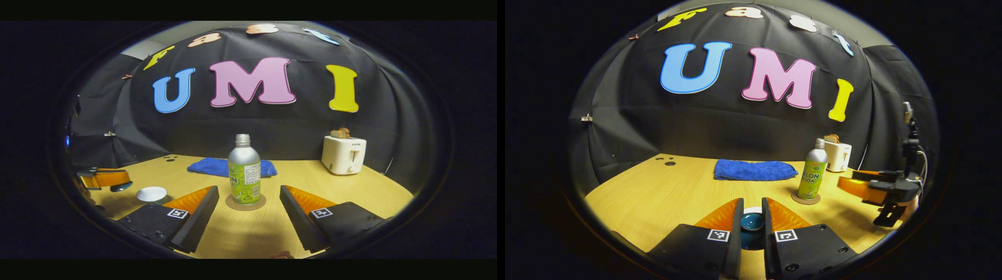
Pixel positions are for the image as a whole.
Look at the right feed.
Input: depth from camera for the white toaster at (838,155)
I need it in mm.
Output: 511
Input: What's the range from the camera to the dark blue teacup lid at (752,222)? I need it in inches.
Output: 3.8
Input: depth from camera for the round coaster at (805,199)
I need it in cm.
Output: 29.8
